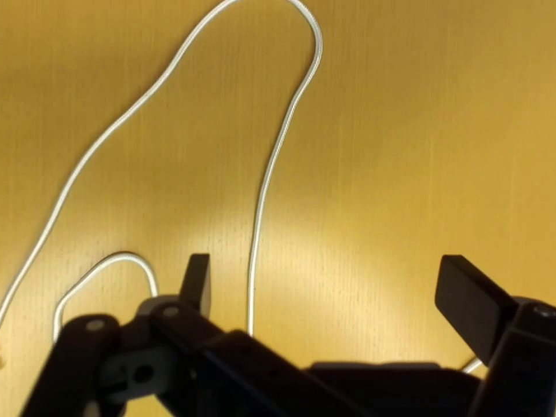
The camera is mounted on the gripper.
From the viewpoint of this photo, the spot at pixel 464,331 is 5.8 inches away.
Looking through the camera, the spot at pixel 487,67 is about 18.7 inches away.
The vector from the spot at pixel 2,123 to the spot at pixel 487,67 has a length of 19.0 inches.
The spot at pixel 2,123 appears at a camera distance of 13.7 inches.
Along the camera's viewing axis, the spot at pixel 460,259 is 6.1 inches out.
The spot at pixel 485,197 sits 19.0 inches from the camera.
Relative to the spot at pixel 512,335, the spot at pixel 153,245 is further back by 11.3 inches.
Taking depth into account, the spot at pixel 153,245 and the spot at pixel 512,335 are 13.1 inches apart.
